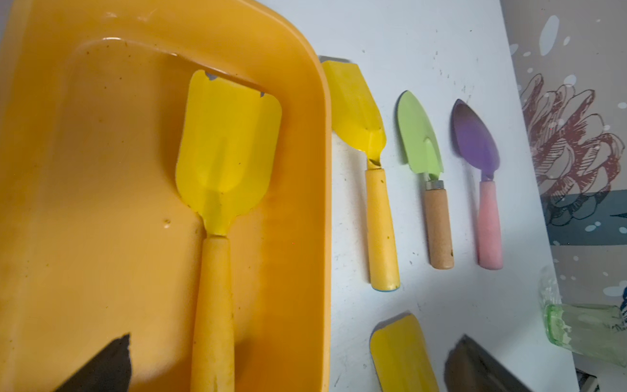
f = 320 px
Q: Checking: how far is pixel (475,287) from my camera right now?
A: I'd estimate 0.424 metres.
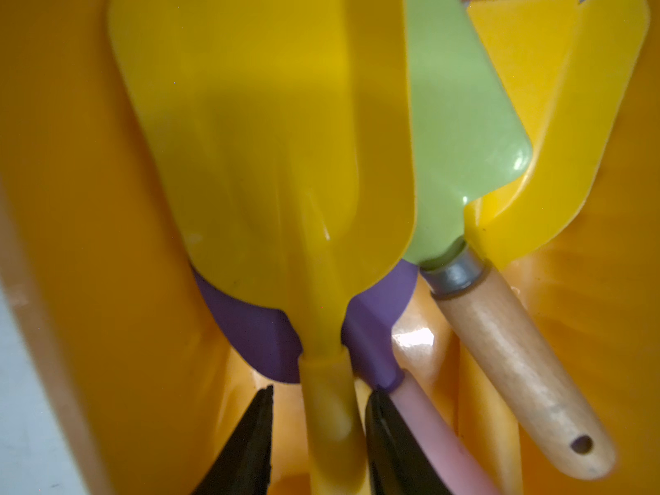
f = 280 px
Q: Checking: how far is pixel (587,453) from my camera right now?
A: I'd estimate 0.091 metres.
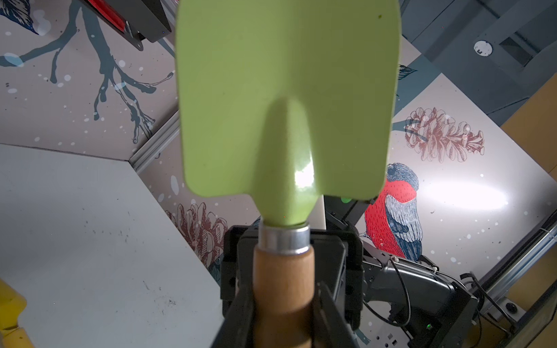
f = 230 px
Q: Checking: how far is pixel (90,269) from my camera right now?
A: I'd estimate 0.426 metres.
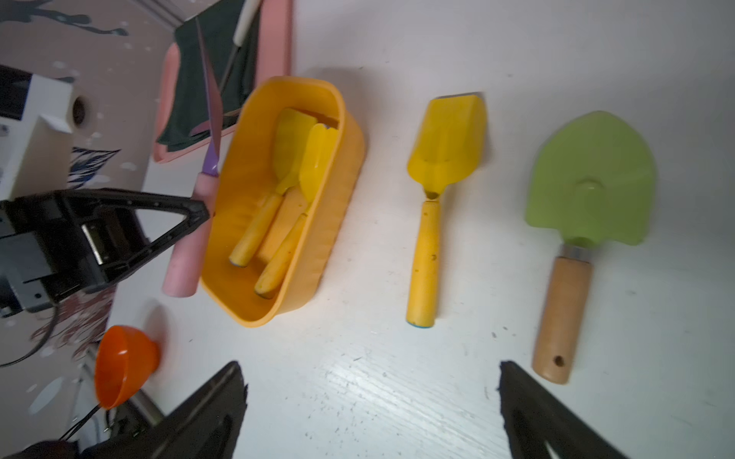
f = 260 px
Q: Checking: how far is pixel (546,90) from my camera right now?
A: I'd estimate 0.223 metres.
